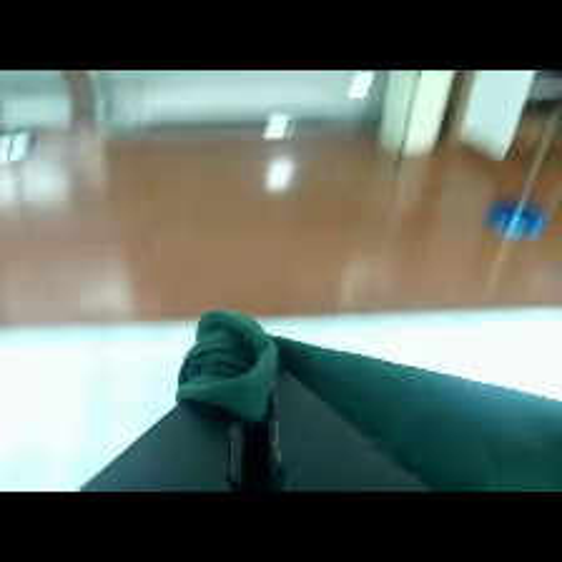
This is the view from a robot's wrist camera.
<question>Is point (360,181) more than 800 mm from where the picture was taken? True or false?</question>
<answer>true</answer>
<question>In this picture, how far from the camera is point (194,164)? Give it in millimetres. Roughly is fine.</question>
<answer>1245 mm</answer>
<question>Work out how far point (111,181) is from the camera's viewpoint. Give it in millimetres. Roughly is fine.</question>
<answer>1189 mm</answer>
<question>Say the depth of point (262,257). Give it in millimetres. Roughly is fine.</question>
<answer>1022 mm</answer>
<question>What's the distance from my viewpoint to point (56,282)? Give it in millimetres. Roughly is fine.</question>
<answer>964 mm</answer>
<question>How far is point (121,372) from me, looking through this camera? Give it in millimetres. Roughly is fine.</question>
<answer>831 mm</answer>
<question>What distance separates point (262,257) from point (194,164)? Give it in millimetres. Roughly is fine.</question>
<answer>333 mm</answer>
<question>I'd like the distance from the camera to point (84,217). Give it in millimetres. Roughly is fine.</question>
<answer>1098 mm</answer>
